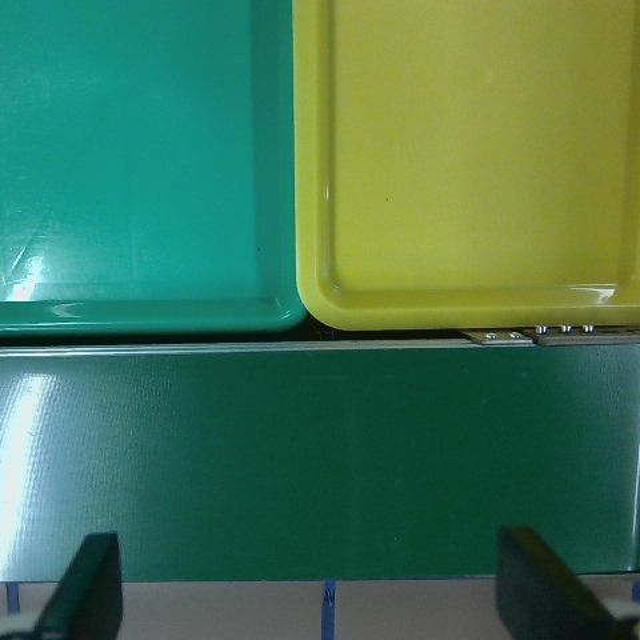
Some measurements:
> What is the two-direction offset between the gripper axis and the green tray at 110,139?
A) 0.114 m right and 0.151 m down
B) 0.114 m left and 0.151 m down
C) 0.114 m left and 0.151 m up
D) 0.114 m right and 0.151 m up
C) 0.114 m left and 0.151 m up
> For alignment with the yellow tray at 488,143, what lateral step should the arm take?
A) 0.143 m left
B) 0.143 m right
B) 0.143 m right
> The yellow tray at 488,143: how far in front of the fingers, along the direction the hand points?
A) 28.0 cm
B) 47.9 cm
A) 28.0 cm
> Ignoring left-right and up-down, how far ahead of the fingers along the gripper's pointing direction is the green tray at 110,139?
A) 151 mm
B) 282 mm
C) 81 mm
B) 282 mm
